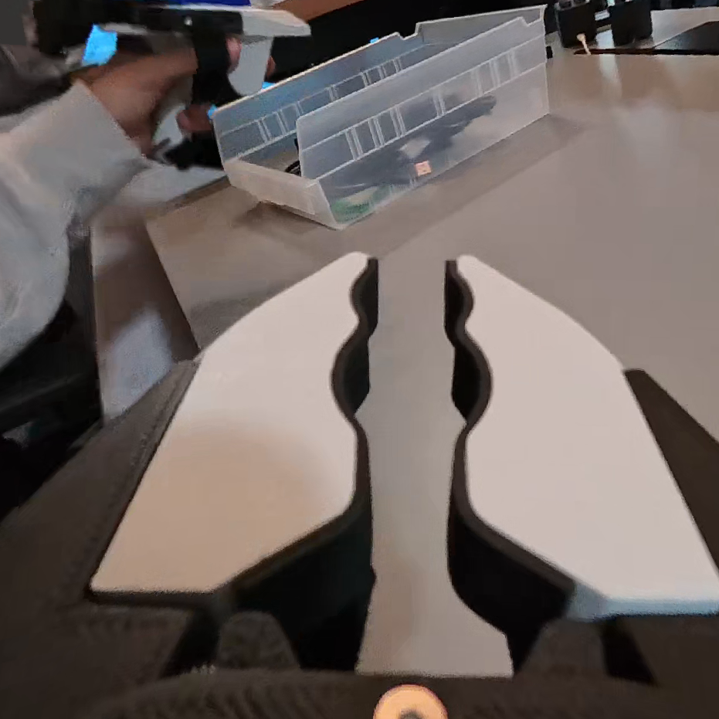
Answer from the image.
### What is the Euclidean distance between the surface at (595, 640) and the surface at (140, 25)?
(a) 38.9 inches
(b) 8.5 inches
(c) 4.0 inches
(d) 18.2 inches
(d) 18.2 inches

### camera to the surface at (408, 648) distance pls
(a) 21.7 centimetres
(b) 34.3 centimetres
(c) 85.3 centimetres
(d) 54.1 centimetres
(a) 21.7 centimetres

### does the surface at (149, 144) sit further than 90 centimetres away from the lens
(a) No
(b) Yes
(a) No

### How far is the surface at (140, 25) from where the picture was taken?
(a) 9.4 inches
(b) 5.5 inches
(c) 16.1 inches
(c) 16.1 inches

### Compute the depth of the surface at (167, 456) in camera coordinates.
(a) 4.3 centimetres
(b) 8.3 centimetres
(b) 8.3 centimetres

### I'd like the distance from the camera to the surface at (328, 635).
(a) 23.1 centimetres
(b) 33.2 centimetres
(a) 23.1 centimetres

